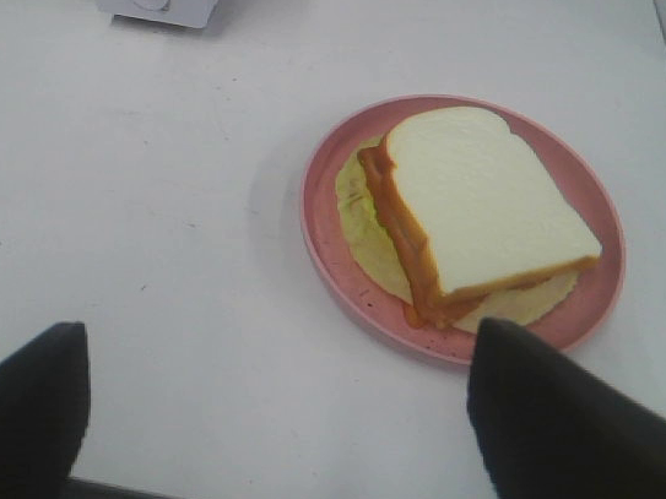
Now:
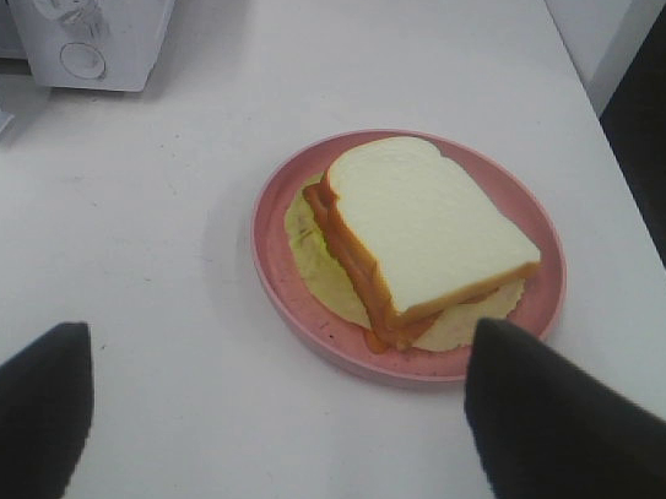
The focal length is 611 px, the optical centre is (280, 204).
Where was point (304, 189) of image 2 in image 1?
[360, 151]
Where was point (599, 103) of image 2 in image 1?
out of view
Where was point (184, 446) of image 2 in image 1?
[213, 394]
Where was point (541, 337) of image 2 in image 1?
[588, 335]
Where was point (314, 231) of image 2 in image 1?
[365, 196]
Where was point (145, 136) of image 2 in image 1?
[202, 76]
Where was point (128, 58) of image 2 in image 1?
out of view
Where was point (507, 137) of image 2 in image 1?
[581, 117]
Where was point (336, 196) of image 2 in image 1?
[393, 164]
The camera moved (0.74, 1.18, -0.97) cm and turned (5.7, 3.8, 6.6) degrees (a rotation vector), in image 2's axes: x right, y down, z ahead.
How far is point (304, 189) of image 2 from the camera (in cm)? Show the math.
In image 1: (360, 151)
Lens distortion: small
Corrected for the turn = (360, 151) rotated by (-5.7, -3.8, -6.6) degrees = (316, 206)
Disparity in y = 206 - 189 = 17 px
Pixels from centre = 206 - 204 = 2 px
Depth = (focal length * move down - pixels from centre * move ahead) / disparity = (611 * 1.18 - 2 * (-0.97)) / 17 = (720.98 - (-1.94)) / 17 = 722.92 / 17 = 42.5 cm
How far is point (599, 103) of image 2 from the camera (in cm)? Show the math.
In image 1: out of view, so can't triangulate
Estimated depth ~ 55.4 cm
